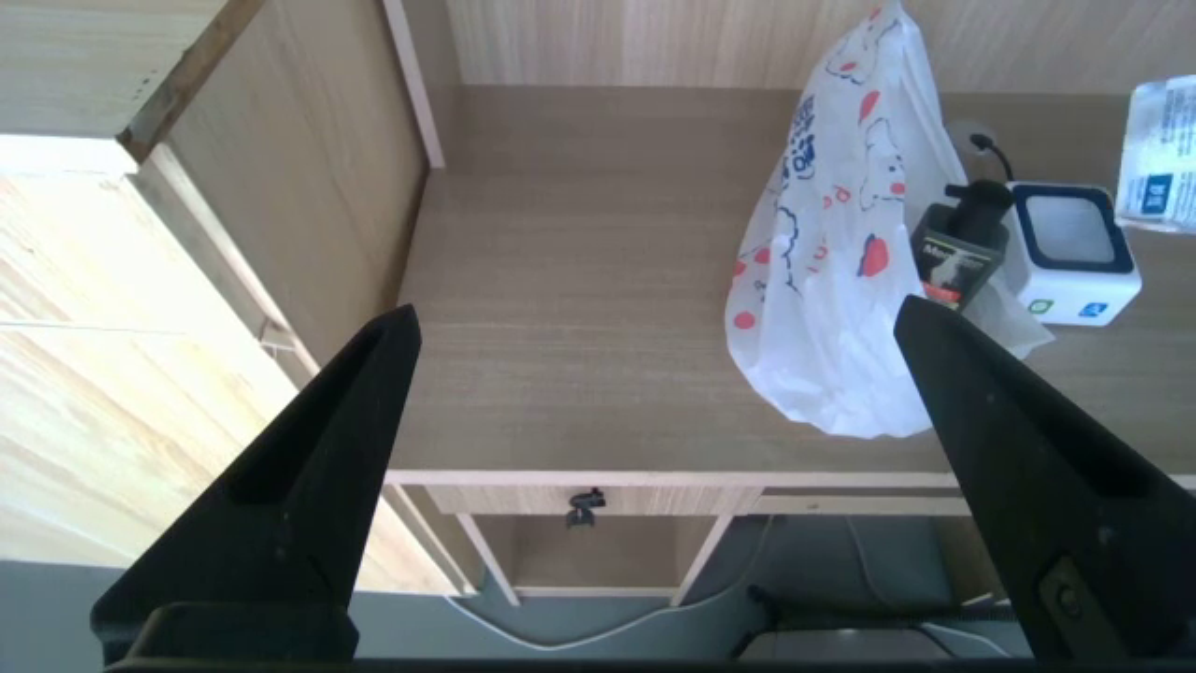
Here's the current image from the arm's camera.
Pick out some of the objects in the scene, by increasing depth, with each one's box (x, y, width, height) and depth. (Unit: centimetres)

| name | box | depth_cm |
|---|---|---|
| wooden cabinet | [0, 0, 480, 594] | 32.0 |
| white plastic bag | [725, 0, 325, 437] | 44.4 |
| black bottle | [912, 179, 103, 131] | 46.8 |
| wooden cabinet | [387, 0, 809, 602] | 48.8 |
| white square device | [1004, 181, 138, 146] | 51.0 |

